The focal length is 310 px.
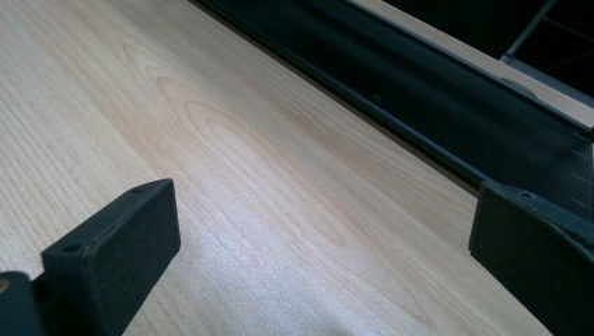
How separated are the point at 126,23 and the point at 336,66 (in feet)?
0.67

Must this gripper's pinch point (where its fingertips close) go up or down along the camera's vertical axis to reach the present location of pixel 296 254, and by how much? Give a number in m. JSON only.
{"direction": "down", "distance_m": 0.040}

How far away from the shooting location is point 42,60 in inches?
8.60

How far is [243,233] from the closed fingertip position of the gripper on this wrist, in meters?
0.07

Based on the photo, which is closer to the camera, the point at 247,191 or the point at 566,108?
the point at 247,191

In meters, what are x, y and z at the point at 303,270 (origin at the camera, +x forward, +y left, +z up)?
(0.160, -0.004, -0.054)

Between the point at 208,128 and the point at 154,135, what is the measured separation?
36 millimetres

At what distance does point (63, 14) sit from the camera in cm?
26.7

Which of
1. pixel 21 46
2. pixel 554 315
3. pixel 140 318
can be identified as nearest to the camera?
pixel 554 315

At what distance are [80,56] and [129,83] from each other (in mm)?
48

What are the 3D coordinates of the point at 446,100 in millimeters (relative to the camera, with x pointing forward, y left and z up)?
(316, -156, 71)

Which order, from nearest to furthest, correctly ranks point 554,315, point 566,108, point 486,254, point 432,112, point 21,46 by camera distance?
point 554,315 < point 486,254 < point 21,46 < point 432,112 < point 566,108

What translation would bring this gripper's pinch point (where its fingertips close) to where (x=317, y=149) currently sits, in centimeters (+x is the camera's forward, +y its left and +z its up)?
(12.0, -0.7, 2.1)

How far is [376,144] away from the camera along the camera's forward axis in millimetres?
255

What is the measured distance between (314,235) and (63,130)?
16.2cm

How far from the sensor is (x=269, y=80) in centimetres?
28.2

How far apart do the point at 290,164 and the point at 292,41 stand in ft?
0.56

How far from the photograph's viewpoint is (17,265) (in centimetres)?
12.5

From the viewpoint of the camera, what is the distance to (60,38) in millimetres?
242

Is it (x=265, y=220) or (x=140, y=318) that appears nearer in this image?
(x=140, y=318)

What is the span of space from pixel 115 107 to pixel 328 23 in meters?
0.28

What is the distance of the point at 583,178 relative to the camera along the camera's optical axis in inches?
10.83

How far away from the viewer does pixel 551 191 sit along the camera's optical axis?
0.25m

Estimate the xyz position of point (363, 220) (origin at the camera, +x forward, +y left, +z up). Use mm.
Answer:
(196, -43, -34)

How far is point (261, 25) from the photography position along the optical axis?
0.33 metres

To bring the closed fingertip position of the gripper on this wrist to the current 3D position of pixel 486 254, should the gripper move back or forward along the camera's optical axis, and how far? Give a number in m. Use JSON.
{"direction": "back", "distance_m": 0.024}

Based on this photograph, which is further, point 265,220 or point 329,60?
point 329,60
